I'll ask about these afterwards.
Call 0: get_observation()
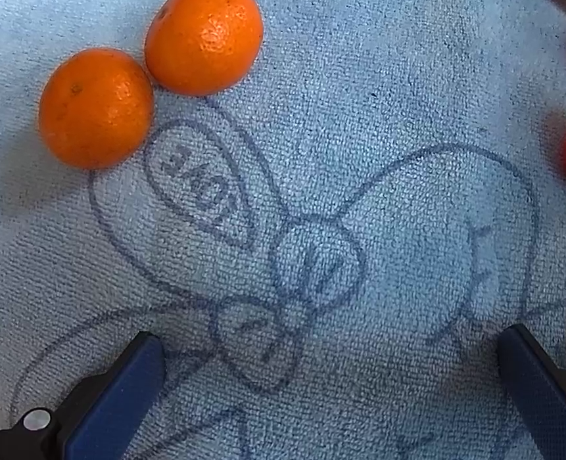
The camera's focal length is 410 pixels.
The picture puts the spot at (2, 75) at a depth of sixteen centimetres.
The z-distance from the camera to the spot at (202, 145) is fourteen centimetres.
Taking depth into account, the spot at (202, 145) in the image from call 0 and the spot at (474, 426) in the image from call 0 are fourteen centimetres apart.
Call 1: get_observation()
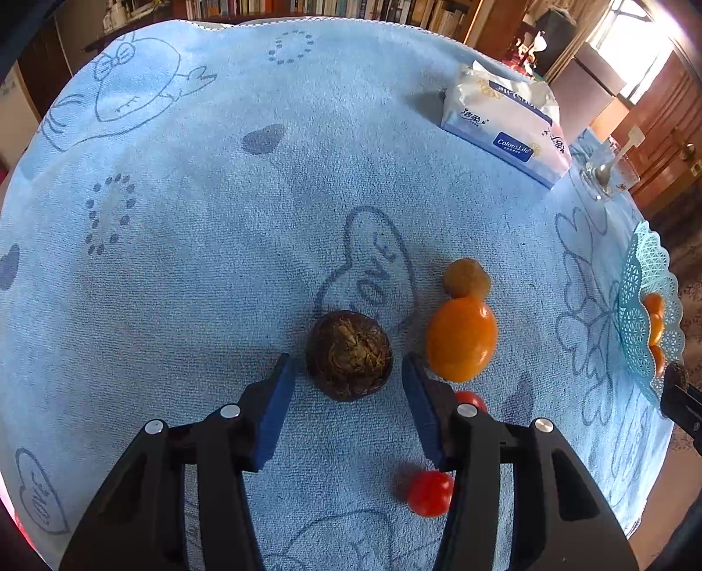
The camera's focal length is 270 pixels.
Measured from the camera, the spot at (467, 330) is twelve centimetres away.
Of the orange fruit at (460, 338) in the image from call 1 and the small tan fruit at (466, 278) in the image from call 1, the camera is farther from the small tan fruit.
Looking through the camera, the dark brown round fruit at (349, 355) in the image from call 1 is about eleven centimetres away.
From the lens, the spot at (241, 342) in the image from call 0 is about thirteen centimetres away.
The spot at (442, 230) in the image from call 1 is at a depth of sixteen centimetres.
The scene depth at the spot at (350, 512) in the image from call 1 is eleven centimetres.
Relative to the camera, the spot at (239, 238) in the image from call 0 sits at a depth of thirteen centimetres.
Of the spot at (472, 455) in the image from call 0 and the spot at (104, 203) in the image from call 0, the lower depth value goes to the spot at (472, 455) in the image from call 0.
